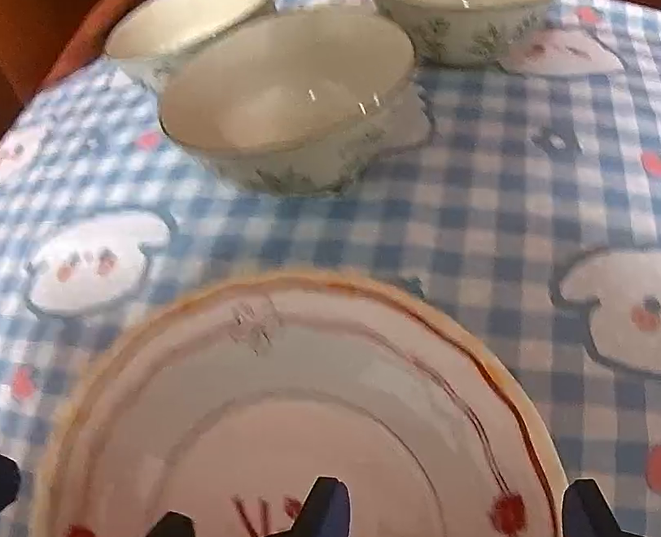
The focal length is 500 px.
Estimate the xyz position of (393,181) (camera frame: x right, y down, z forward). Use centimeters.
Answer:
(3.2, -4.7, 26.7)

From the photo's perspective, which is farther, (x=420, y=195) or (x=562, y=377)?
(x=420, y=195)

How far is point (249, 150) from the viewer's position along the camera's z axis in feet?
0.641

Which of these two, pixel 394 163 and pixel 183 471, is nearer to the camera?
pixel 183 471

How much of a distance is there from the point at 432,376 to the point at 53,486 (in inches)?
6.09

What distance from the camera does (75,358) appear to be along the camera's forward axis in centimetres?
24.8

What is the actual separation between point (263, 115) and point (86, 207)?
141mm

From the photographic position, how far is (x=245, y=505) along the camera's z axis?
0.162m

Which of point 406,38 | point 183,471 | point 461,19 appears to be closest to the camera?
point 183,471

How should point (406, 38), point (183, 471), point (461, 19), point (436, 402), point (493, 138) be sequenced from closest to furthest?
point (436, 402) < point (183, 471) < point (406, 38) < point (461, 19) < point (493, 138)

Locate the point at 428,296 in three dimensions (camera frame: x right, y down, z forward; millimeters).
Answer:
(44, 13, 223)

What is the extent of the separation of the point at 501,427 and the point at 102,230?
0.869ft

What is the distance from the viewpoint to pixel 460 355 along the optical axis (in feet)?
0.487

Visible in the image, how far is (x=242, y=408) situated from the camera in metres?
0.178

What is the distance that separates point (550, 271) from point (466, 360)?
0.099 m

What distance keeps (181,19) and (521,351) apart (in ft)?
1.106

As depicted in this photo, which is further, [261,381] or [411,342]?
[261,381]

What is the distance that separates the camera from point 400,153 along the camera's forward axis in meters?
0.279

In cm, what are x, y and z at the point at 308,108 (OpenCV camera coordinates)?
(-1.5, -8.7, 26.4)

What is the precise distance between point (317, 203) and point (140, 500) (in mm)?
170

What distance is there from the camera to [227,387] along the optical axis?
17.8 cm

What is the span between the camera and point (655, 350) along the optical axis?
0.187m

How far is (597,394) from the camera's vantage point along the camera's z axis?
18.2cm
